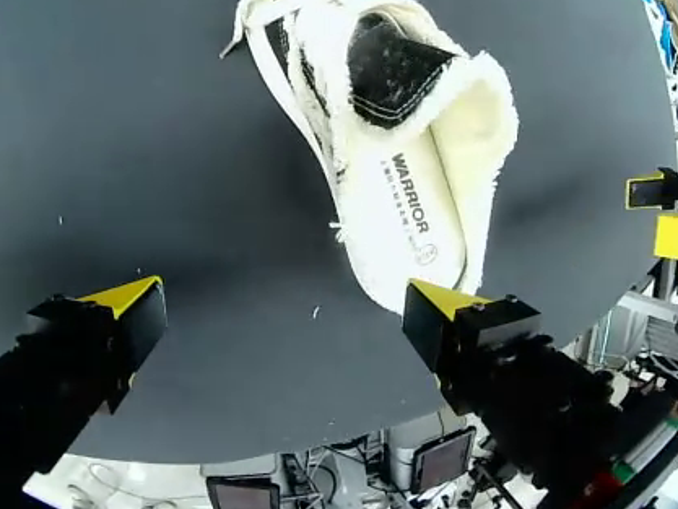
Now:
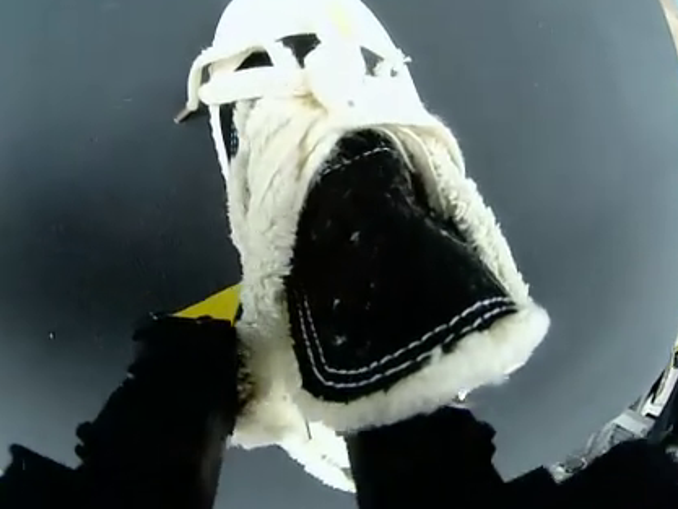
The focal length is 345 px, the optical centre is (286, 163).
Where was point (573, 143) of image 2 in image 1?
[529, 29]
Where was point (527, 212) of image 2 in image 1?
hidden
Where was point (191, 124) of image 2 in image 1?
[235, 54]
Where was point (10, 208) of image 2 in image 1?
[82, 167]
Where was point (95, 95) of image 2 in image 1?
[147, 53]
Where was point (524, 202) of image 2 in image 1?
hidden
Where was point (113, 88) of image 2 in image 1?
[162, 44]
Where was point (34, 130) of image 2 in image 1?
[95, 95]
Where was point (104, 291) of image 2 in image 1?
[188, 208]
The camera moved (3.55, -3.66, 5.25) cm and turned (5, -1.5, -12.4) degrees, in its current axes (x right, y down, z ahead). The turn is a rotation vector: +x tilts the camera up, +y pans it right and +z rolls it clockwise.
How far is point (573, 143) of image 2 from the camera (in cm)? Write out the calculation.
In image 1: (529, 29)
Lens distortion: too large to triangulate
Estimated depth ~ 19.0 cm
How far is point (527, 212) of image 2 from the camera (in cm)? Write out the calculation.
In image 1: hidden, so can't triangulate
Estimated depth ~ 18.1 cm
